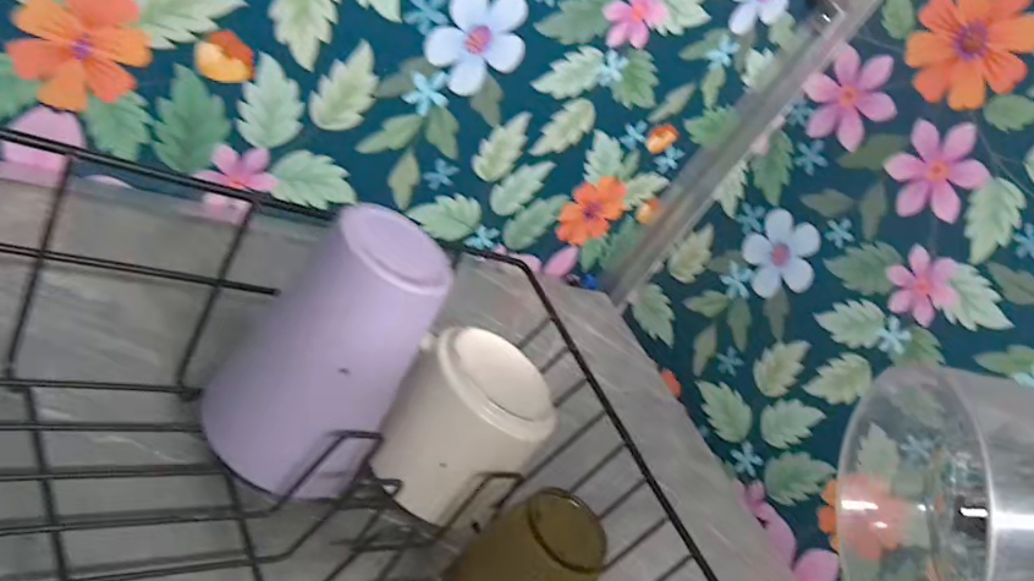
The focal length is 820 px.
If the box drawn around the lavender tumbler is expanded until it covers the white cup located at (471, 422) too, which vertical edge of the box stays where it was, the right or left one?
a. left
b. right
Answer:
a
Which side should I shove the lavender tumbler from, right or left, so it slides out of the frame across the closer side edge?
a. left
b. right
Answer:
b
